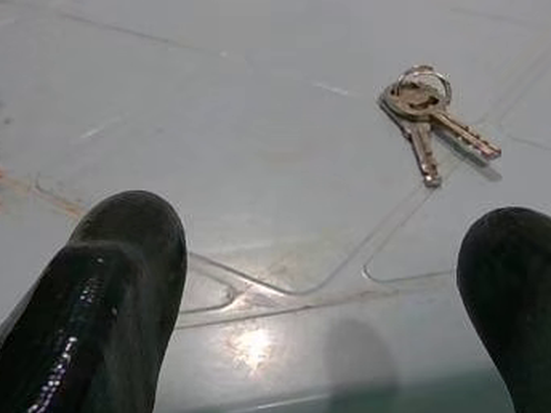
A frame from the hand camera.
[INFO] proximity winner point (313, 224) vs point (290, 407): Point (290, 407).
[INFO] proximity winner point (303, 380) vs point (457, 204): Point (303, 380).
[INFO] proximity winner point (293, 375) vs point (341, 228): Point (293, 375).
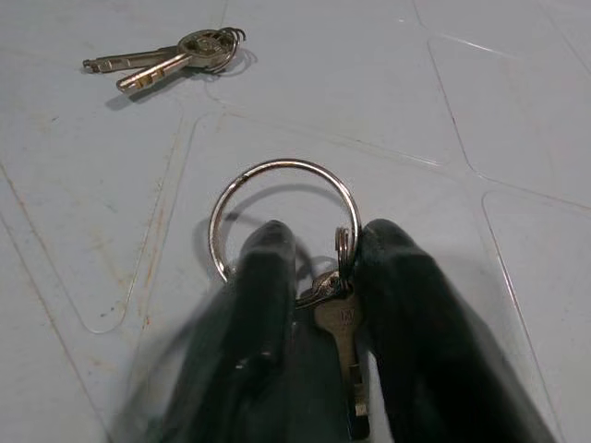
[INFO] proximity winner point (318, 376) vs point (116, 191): Point (318, 376).
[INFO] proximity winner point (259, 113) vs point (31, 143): Point (31, 143).
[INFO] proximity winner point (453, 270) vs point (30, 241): Point (30, 241).
